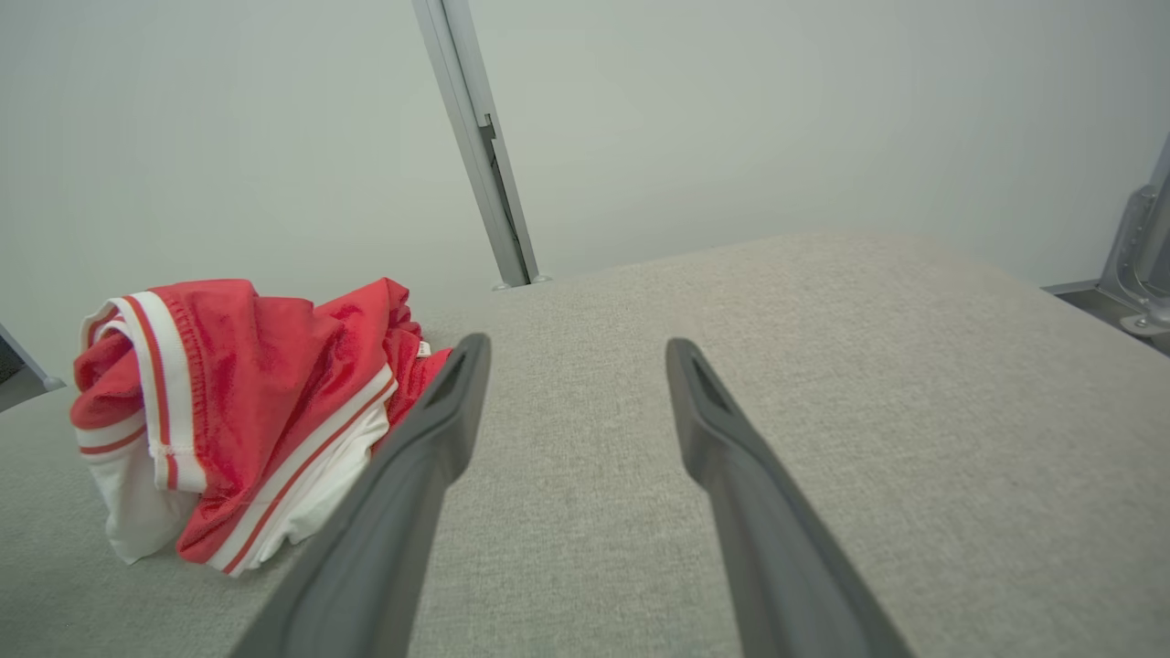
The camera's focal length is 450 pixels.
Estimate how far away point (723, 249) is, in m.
0.44
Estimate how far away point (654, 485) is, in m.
0.21
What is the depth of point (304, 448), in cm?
21.6
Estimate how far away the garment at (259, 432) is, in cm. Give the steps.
Actual size ≈ 12.7 cm
Endpoints: (259, 296), (260, 562)
Size in pixels = √((260 - 259)² + (562 - 296)²) = 266 px
Depth = focal length × actual size / size in pixels = 450 × 12.7 / 266 = 21.5 cm
